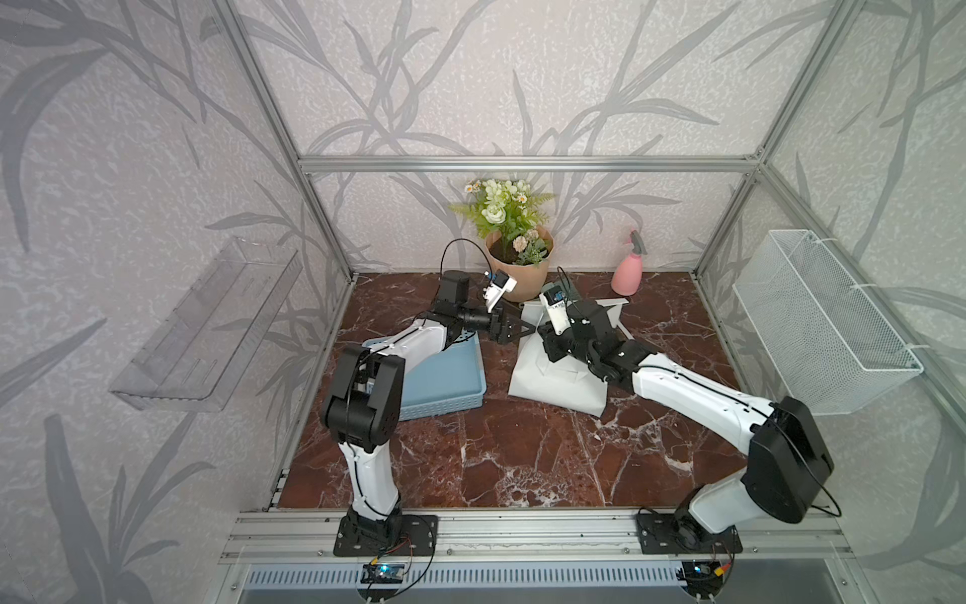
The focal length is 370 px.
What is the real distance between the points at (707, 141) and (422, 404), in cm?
96.1
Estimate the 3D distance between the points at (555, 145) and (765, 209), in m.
0.580
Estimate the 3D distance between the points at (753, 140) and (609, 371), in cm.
77.3
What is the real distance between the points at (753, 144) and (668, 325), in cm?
52.0
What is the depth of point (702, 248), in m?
1.212
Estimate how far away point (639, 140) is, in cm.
94.4
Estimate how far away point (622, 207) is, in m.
1.100
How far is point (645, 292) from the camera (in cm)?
119.2
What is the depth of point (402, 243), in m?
1.194
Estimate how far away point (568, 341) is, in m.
0.717
